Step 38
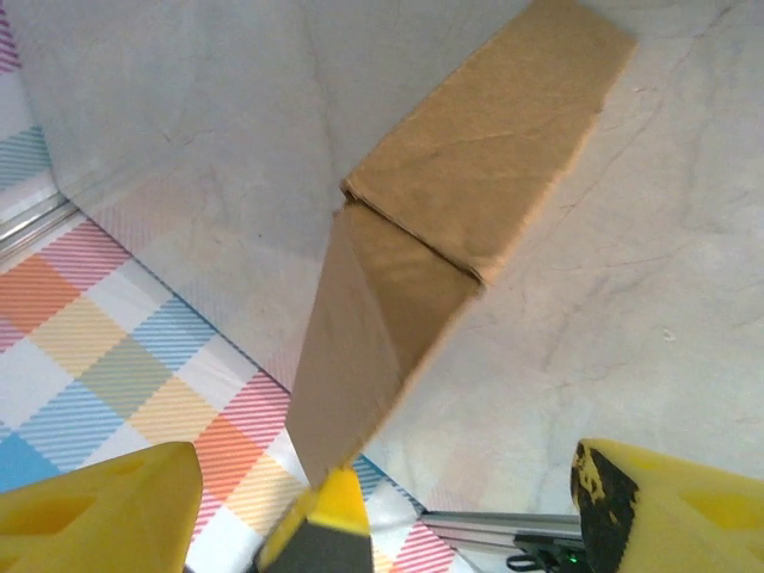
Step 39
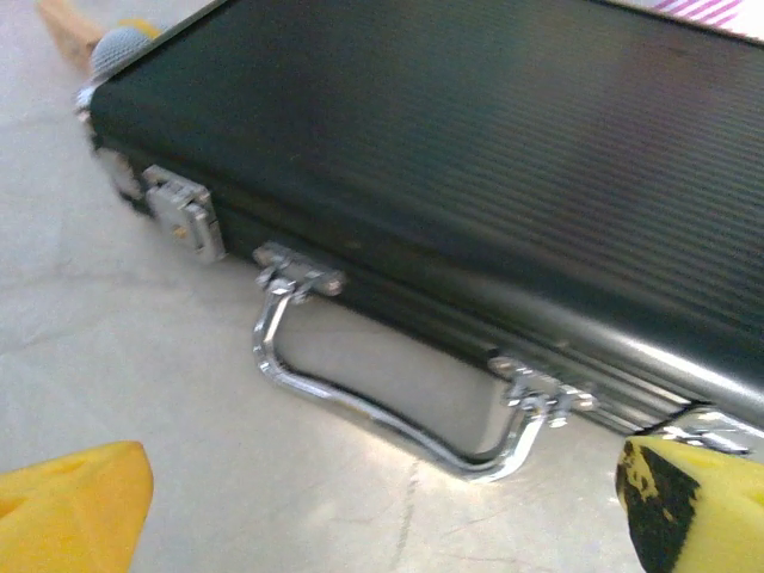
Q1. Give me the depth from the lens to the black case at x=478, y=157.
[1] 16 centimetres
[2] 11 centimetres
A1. 1

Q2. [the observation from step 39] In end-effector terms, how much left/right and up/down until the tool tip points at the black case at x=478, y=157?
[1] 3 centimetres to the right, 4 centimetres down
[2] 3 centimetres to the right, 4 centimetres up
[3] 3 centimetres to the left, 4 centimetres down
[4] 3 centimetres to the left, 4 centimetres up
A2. 2

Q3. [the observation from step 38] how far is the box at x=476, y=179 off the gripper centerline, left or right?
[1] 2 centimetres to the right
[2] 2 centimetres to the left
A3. 1

